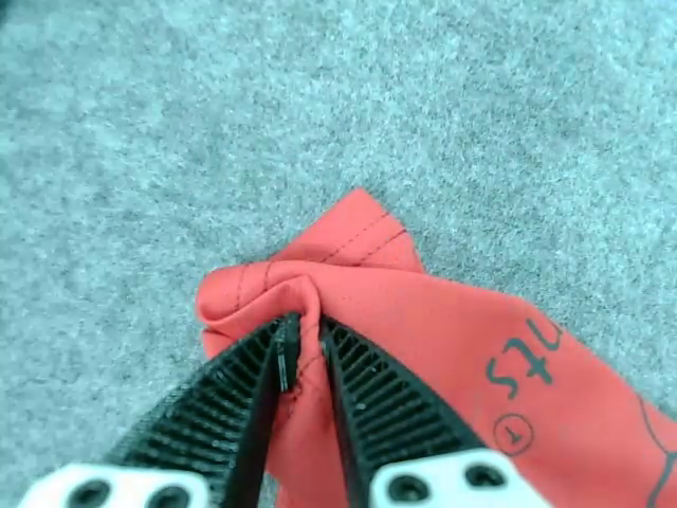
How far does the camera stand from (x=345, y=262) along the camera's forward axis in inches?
5.33

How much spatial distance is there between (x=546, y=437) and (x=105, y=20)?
0.168 meters

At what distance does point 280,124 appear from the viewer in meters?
0.139

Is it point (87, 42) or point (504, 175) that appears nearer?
point (87, 42)

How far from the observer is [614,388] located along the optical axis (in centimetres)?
13.7

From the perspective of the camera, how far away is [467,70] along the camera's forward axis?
0.149 meters

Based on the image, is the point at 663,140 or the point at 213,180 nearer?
the point at 213,180

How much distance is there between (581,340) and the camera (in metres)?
0.154

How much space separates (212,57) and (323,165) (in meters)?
0.043

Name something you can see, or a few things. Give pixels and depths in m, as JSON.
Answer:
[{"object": "red shirt", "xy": [455, 350], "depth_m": 0.135}]

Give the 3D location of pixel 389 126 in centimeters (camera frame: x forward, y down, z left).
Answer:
(14.5, -3.7, -1.9)

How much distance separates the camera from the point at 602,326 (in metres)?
0.155

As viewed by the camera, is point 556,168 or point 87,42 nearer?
point 87,42

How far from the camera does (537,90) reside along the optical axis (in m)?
0.153

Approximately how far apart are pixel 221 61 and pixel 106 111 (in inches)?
1.36

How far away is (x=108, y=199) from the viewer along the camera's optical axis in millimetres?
132

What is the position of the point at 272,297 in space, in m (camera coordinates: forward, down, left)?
(0.128, 0.013, 0.014)
